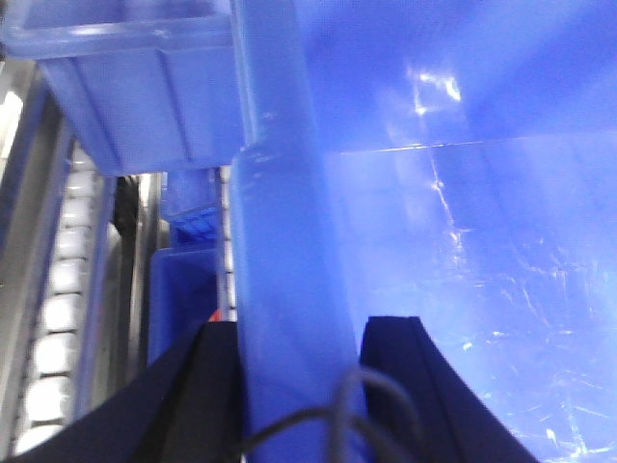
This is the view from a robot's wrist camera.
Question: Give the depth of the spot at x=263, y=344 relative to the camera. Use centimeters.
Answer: I'd estimate 9.9 centimeters.

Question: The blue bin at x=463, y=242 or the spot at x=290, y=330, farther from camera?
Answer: The blue bin at x=463, y=242 is further.

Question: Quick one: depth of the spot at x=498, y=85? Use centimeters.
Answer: Maybe 27.9 centimeters.

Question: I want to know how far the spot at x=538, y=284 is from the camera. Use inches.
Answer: Maybe 11.4 inches.

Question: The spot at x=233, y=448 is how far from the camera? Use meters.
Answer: I'd estimate 0.087 meters.

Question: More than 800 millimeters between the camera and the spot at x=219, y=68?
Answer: no

